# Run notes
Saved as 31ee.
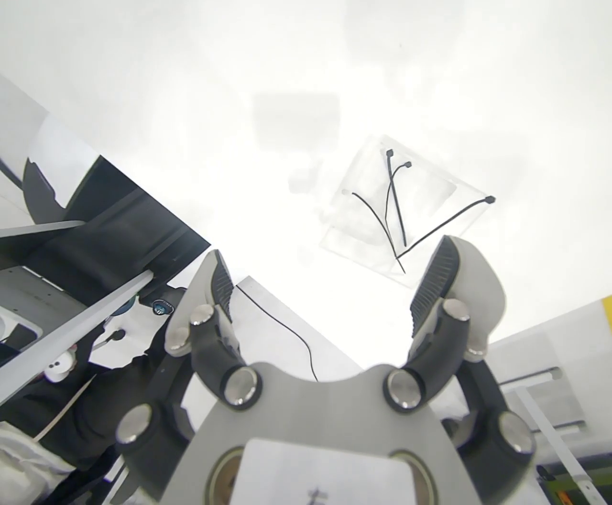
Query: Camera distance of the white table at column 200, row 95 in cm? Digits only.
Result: 16.4
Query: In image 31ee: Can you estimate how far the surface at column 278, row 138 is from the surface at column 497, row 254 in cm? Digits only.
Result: 23.5
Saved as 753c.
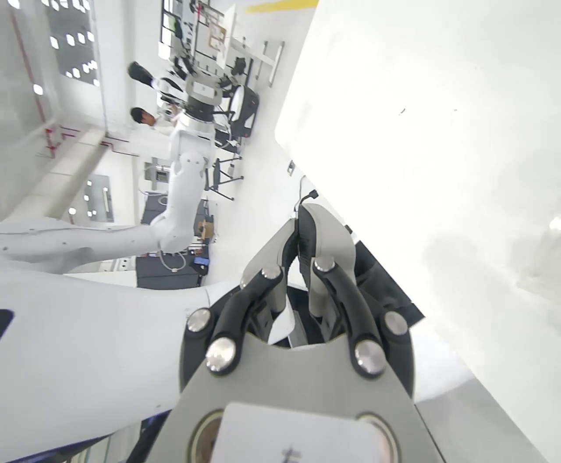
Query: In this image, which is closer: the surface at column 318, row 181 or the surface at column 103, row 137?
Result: surface at column 318, row 181
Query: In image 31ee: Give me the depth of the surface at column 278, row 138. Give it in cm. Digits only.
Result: 17.5
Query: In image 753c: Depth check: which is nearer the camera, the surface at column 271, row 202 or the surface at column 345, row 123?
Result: surface at column 345, row 123
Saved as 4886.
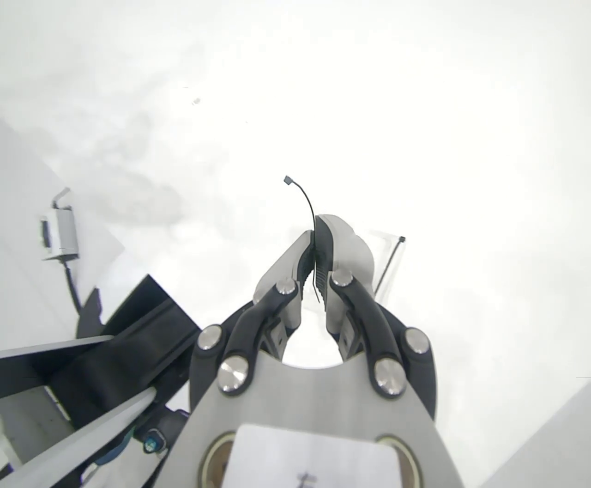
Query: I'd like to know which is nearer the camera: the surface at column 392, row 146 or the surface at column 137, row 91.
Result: surface at column 392, row 146
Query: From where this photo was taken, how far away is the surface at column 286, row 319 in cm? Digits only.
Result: 8.0
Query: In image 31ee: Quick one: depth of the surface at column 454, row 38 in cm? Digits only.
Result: 14.2
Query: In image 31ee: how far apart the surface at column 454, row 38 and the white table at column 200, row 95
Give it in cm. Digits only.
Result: 18.5
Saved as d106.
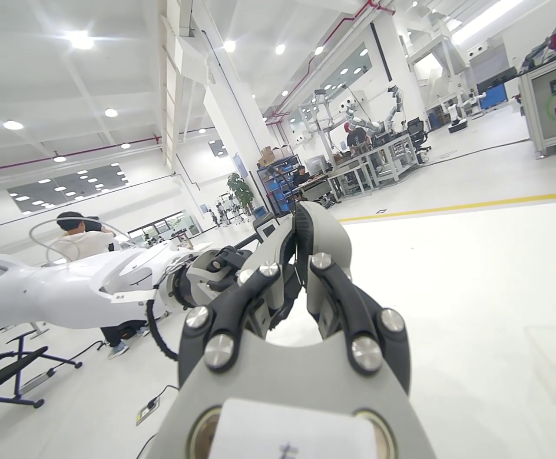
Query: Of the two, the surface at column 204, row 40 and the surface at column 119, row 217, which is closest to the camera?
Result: surface at column 204, row 40
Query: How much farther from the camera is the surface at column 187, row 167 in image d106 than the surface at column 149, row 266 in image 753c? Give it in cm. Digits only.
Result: 256.6
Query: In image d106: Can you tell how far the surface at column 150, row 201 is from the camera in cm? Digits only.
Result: 660.1
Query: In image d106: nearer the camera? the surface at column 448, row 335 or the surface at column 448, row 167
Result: surface at column 448, row 335
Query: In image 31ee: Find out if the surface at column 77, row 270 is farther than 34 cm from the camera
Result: Yep
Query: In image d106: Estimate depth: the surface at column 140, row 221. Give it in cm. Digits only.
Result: 637.8
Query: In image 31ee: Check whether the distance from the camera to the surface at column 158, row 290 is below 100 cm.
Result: Yep
